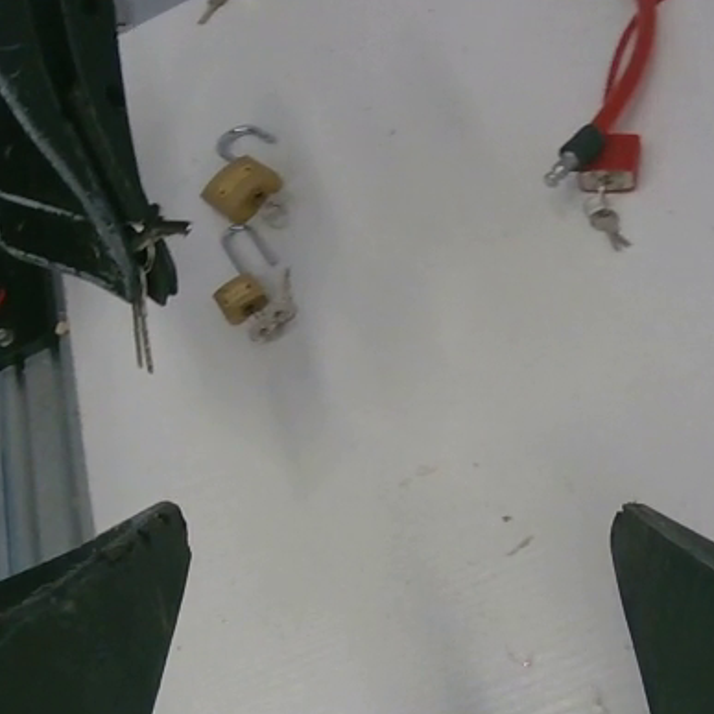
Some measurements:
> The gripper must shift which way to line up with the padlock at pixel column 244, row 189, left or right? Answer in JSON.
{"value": "left"}
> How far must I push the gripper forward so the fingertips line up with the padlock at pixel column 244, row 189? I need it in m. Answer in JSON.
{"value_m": 0.375}
